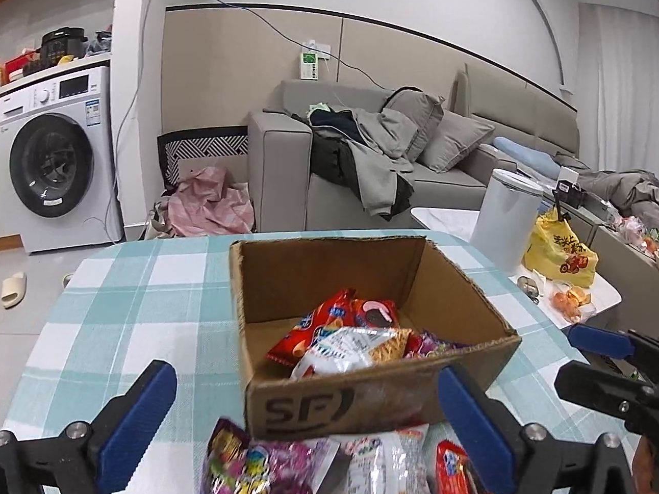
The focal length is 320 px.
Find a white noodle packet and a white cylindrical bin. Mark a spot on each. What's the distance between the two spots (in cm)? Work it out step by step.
White noodle packet: at (351, 349), depth ≈ 20.8 cm
White cylindrical bin: at (507, 216), depth ≈ 58.7 cm
Difference in the image plane ≈ 45.0 cm
Depth difference = 58.7 - 20.8 = 37.9 cm
Straight-line distance = sqrt(difference in the image plane^2 + depth difference^2) = sqrt(45.0^2 + 37.9^2) = 58.8 cm
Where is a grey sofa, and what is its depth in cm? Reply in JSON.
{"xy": [329, 202], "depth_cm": 126.1}
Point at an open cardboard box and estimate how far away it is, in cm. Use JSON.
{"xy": [351, 403], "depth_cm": 17.7}
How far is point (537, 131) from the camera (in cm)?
206.5
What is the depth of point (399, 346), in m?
0.207
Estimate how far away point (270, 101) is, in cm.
166.8
